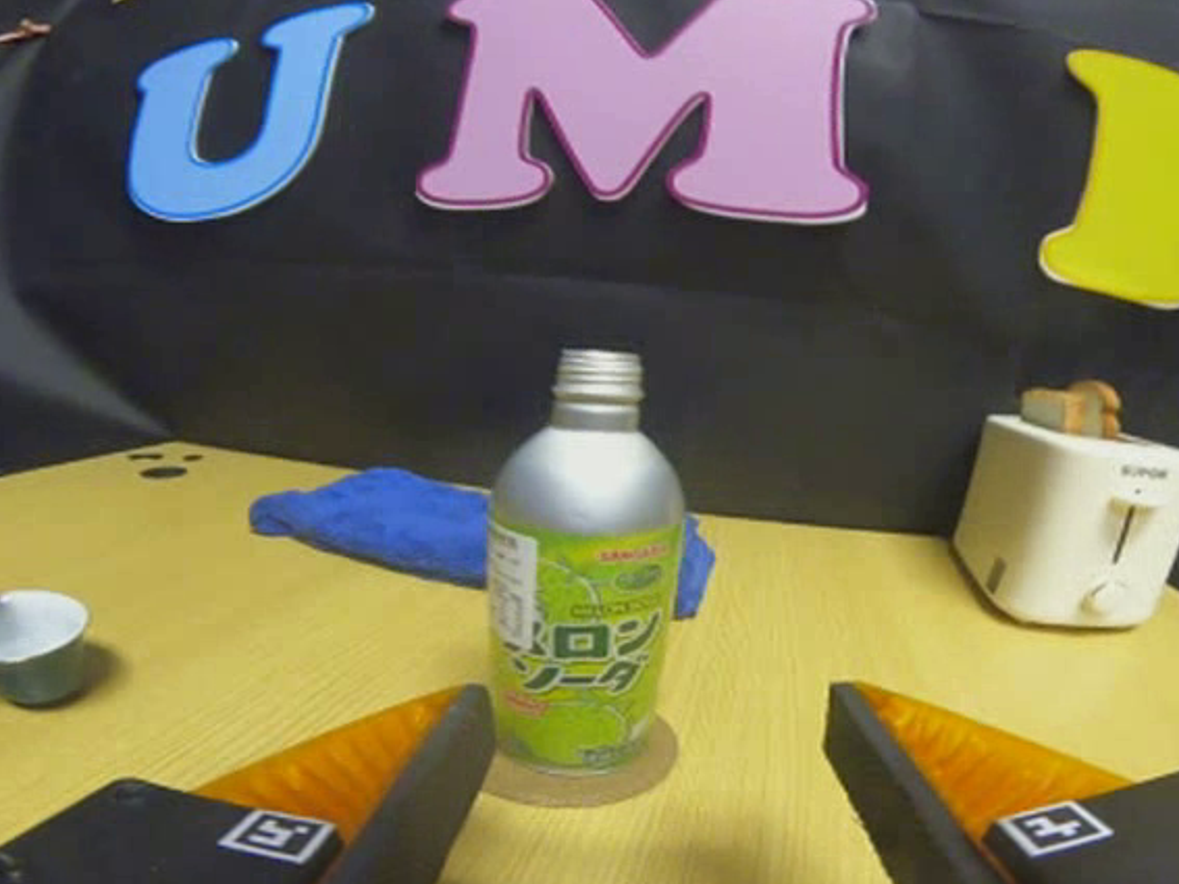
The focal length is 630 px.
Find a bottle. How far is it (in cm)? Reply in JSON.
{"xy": [589, 500], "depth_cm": 18.8}
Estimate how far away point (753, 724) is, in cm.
26.5
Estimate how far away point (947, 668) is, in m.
0.32
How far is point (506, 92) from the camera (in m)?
0.40
